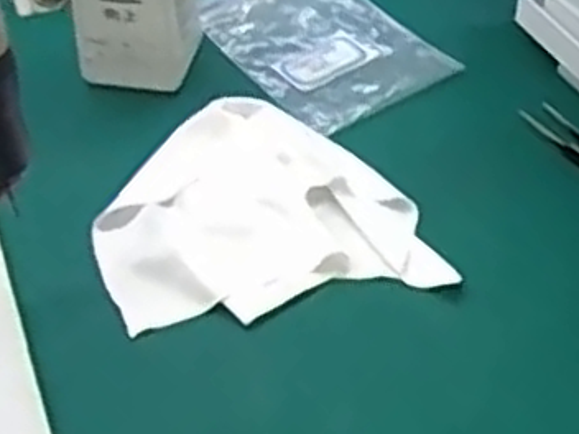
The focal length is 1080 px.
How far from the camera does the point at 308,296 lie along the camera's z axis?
46.0 centimetres

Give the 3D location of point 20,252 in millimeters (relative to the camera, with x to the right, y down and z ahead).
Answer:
(-111, 14, 460)

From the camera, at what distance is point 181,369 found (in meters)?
0.44

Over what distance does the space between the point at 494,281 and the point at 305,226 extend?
87 mm

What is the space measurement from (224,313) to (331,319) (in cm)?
4.4

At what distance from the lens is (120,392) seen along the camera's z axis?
16.84 inches

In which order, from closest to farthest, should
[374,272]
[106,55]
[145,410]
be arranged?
[145,410] < [374,272] < [106,55]

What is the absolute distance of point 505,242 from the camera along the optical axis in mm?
479

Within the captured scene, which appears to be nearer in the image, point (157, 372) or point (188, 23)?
point (157, 372)

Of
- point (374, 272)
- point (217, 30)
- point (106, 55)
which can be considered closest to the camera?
point (374, 272)

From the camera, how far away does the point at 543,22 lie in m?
0.56

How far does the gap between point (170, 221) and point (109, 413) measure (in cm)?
10.0

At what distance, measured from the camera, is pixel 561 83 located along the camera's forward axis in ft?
1.82

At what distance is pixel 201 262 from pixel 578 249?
165 millimetres

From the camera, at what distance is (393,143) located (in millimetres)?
527

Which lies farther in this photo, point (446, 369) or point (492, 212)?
point (492, 212)

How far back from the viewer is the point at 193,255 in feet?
1.55

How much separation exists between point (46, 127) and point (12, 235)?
0.07m

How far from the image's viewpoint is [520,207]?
492mm

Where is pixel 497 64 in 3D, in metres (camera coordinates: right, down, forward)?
(0.111, -0.081, 0.569)

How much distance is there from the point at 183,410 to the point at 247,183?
11.6 centimetres

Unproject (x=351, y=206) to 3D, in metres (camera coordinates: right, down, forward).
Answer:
(0.028, -0.005, 0.494)

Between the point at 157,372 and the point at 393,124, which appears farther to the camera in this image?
the point at 393,124
